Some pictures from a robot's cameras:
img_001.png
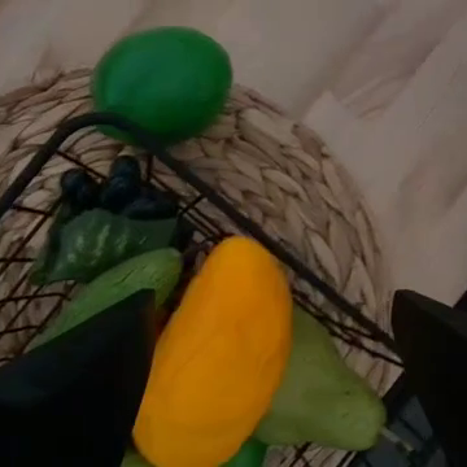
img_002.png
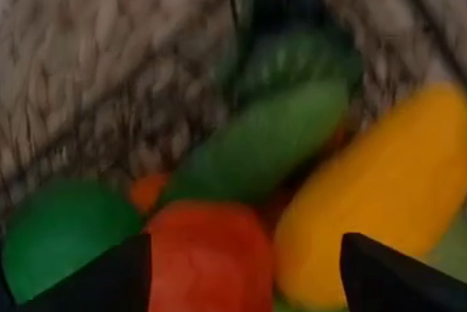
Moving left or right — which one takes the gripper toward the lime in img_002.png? left
